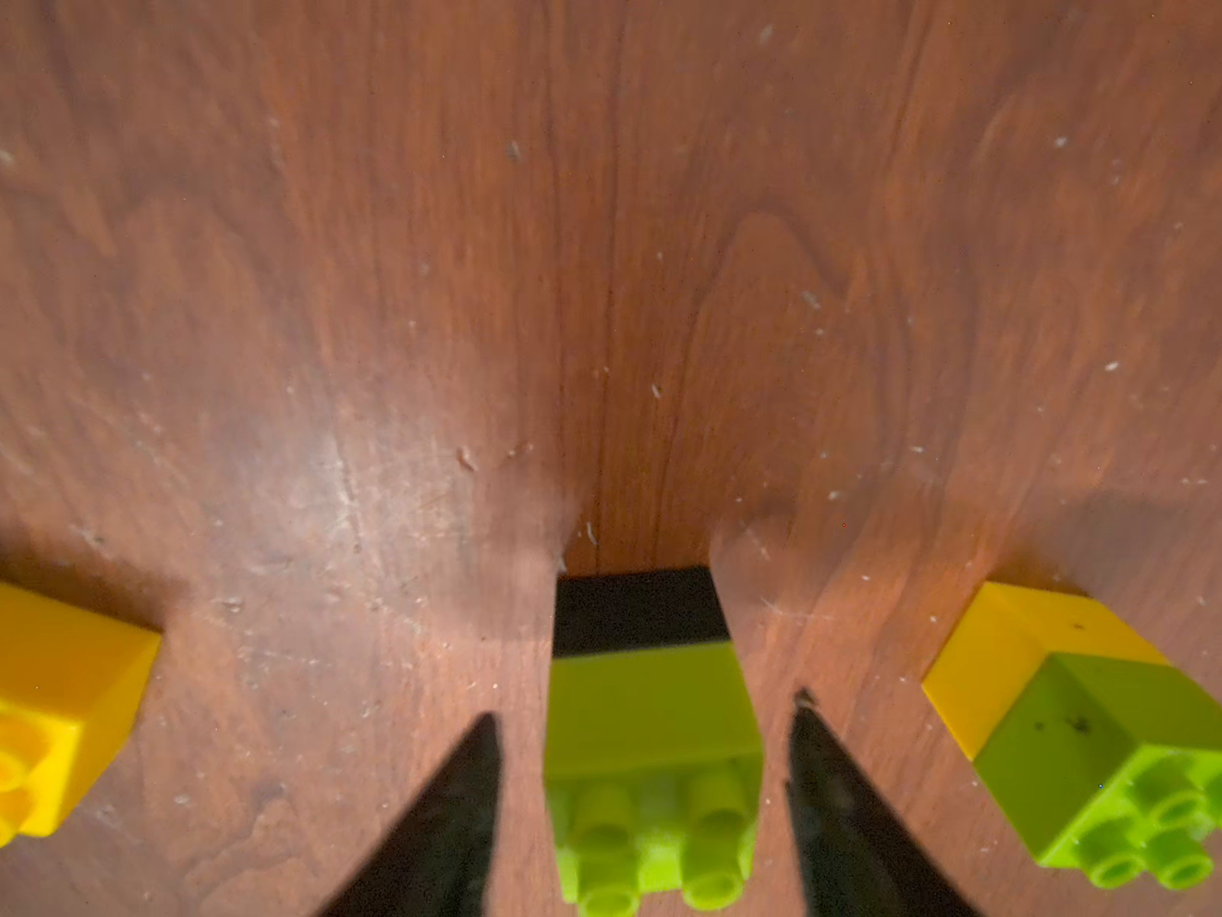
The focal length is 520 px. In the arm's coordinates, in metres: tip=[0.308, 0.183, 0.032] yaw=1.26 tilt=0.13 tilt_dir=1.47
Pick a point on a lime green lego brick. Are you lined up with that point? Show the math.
Lime green lego brick: pixel (1120, 766)
Going straight down, the gripper lands at: (663, 748)
Error right in the picture ~ 0.075 m
Error up in the picture ~ 0.006 m (measured parallel to the ground, though from here the point appears below the landing spot)
Picture right, in the arm's axes = (cos(yaw), sin(yaw)) = (cos(1.26), sin(1.26)) = (0.306, 0.952)
Picture up, in the arm's axes = (-sin(yaw), cos(yaw)) = (-0.952, 0.306)
Move = error right * picture right + error up * picture up = 0.075 * (0.306, 0.952) + 0.006 * (-0.952, 0.306) = (0.017, 0.073) m
Target = tip + move = (0.308, 0.183) + (0.017, 0.073) = (0.325, 0.256) m
Length of the move = sqrt(0.017**2 + 0.073**2) = 0.075 m
Lined up (within 0.02 m)? 0.075 >= 0.02, so no
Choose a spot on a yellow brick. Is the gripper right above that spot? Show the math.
Yellow brick: pixel (1019, 625)
Going straight down, the gripper lands at: (663, 748)
Error right in the picture ~ 0.076 m
Error up in the picture ~ 0.011 m
Picture right, in the arm's axes = (cos(yaw), sin(yaw)) = (cos(1.26), sin(1.26)) = (0.306, 0.952)
Picture up, in the arm's axes = (-sin(yaw), cos(yaw)) = (-0.952, 0.306)
Move = error right * picture right + error up * picture up = 0.076 * (0.306, 0.952) + 0.011 * (-0.952, 0.306) = (0.013, 0.076) m
Target = tip + move = (0.308, 0.183) + (0.013, 0.076) = (0.321, 0.259) m
Length of the move = sqrt(0.013**2 + 0.076**2) = 0.077 m
Lined up (within 0.02 m)? 0.077 >= 0.02, so no
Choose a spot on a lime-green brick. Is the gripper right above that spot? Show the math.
Lime-green brick: pixel (652, 753)
Going straight down, the gripper lands at: (663, 748)
Error right in the picture ~ -0.003 m
Error up in the picture ~ 0.020 m
Picture right, in the arm's axes = (cos(yaw), sin(yaw)) = (cos(1.26), sin(1.26)) = (0.306, 0.952)
Picture up, in the arm's axes = (-sin(yaw), cos(yaw)) = (-0.952, 0.306)
Move = error right * picture right + error up * picture up = -0.003 * (0.306, 0.952) + 0.020 * (-0.952, 0.306) = (-0.020, 0.003) m
Target = tip + move = (0.308, 0.183) + (-0.020, 0.003) = (0.288, 0.186) m
Length of the move = sqrt((-0.020)**2 + 0.003**2) = 0.02022 m
Lined up (within 0.02 m)? 0.02022 >= 0.02, so no
